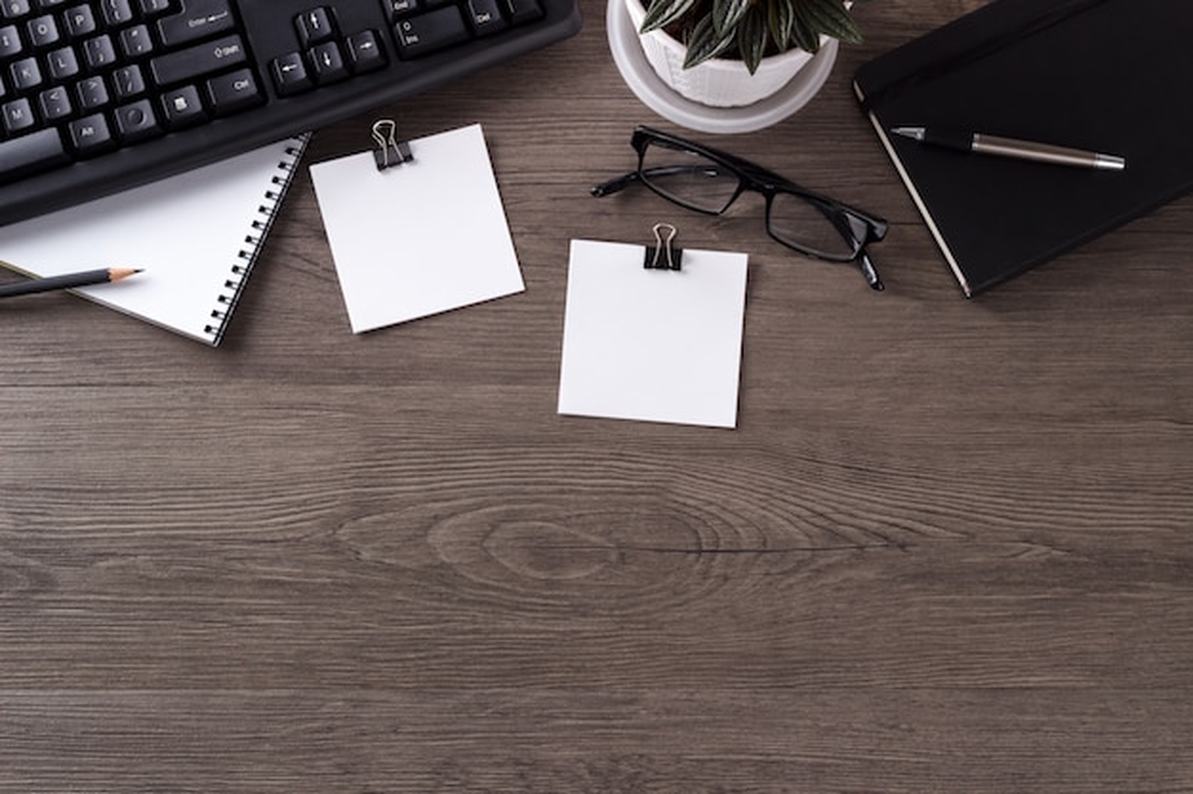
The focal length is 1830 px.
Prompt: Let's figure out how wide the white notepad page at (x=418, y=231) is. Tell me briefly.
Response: To grasp the white notepad page at (x=418, y=231), the gripper must open about 9 centimetres.

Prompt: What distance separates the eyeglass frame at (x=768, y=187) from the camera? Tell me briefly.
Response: The distance from the camera to the eyeglass frame at (x=768, y=187) is 95 centimetres.

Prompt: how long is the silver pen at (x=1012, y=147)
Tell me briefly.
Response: From one end to the other, the silver pen at (x=1012, y=147) is roughly 12 centimetres.

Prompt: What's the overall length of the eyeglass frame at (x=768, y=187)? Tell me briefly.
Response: Physically, the eyeglass frame at (x=768, y=187) is about 14 centimetres in length.

